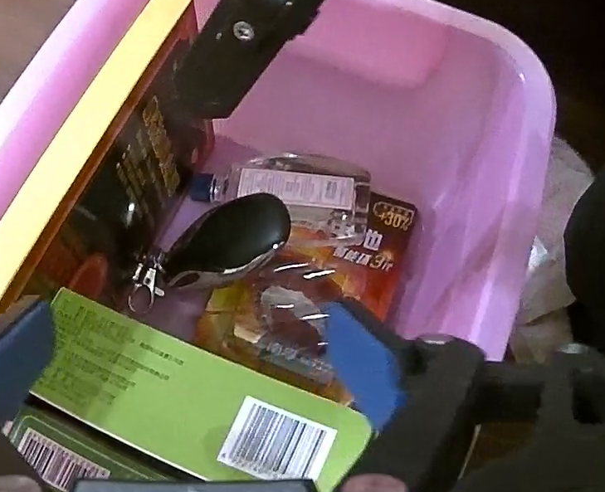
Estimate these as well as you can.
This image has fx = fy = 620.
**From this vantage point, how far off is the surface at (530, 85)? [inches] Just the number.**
7.8

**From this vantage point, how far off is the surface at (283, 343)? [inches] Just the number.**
10.7

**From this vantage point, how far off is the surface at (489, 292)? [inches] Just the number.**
6.8

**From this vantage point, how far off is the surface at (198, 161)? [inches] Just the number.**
12.0

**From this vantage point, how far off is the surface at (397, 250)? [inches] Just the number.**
12.0

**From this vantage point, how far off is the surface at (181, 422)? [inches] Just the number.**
7.6

